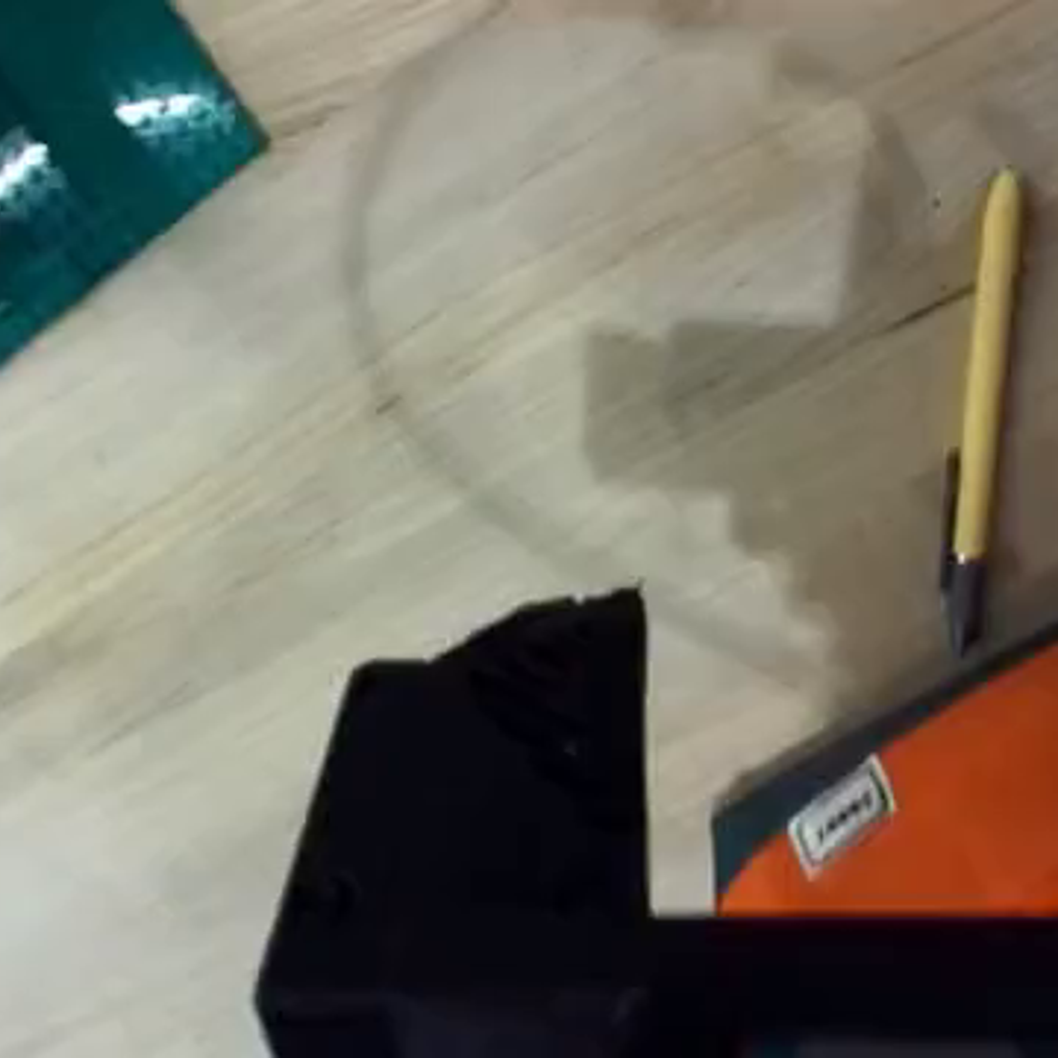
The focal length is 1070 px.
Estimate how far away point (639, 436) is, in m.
0.342
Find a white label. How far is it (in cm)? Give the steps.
Position in the image: (844, 812)
Opposite edges: (797, 850), (886, 782)
Apparent size = √((886 − 797)² + (850 − 782)²) = 112 px
Physical size ≈ 3.5 cm
Depth = focal length × physical size / apparent size = 1070 × 3.5 / 112 = 33.4 cm
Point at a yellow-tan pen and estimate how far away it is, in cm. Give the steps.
Position in the image: (1000, 233)
Opposite edges: (956, 650), (1004, 171)
Apparent size = √((1004 − 956)² + (650 − 171)²) = 481 px
Physical size ≈ 14.6 cm
Depth = focal length × physical size / apparent size = 1070 × 14.6 / 481 = 32.5 cm
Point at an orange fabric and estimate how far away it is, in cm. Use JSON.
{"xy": [1047, 780], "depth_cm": 27.7}
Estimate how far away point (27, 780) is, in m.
0.402
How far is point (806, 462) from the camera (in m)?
0.339
